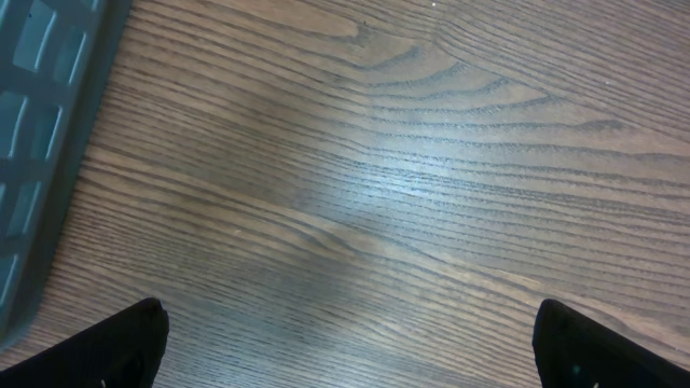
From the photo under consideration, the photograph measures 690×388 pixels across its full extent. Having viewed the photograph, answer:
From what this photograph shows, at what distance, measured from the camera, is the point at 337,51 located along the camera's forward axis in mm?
218

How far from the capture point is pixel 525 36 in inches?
8.89

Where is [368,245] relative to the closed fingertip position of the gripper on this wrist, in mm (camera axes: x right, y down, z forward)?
(15, -2, 128)

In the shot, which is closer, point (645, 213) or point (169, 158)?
point (169, 158)

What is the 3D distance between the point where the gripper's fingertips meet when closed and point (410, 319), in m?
0.15

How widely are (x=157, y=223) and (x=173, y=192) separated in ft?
0.07

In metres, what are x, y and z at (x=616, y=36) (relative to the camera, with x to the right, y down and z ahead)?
(0.179, -0.106, 0.230)

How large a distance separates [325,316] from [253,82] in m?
0.15

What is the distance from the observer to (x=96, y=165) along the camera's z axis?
209mm

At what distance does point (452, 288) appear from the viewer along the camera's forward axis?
229 mm

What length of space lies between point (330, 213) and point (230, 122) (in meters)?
0.08

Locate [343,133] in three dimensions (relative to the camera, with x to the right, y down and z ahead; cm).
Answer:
(-0.2, -3.9, 22.0)

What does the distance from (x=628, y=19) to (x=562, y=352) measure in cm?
25.7

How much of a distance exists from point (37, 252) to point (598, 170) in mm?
340

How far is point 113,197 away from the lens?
0.21m

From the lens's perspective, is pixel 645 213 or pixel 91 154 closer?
pixel 91 154

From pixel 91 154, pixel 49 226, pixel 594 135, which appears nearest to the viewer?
pixel 49 226

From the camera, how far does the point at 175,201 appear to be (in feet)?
0.70

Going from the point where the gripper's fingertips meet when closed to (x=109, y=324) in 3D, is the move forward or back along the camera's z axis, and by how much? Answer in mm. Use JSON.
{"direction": "back", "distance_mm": 21}

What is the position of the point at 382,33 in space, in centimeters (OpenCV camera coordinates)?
(2.3, -10.1, 21.9)

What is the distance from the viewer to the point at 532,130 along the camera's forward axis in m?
0.23

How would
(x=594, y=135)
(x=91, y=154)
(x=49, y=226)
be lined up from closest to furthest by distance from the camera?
(x=49, y=226)
(x=91, y=154)
(x=594, y=135)

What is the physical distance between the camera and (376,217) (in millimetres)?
223

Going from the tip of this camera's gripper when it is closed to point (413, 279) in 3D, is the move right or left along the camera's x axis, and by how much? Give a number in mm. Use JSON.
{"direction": "right", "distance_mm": 44}

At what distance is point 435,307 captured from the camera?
228mm
